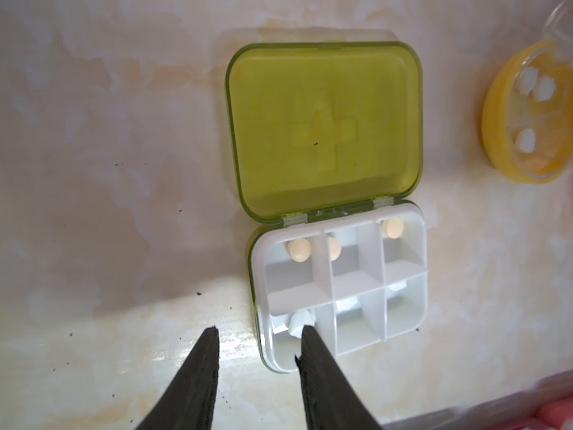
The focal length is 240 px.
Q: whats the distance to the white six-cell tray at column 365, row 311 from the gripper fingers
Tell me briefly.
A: Approximately 2.7 in.
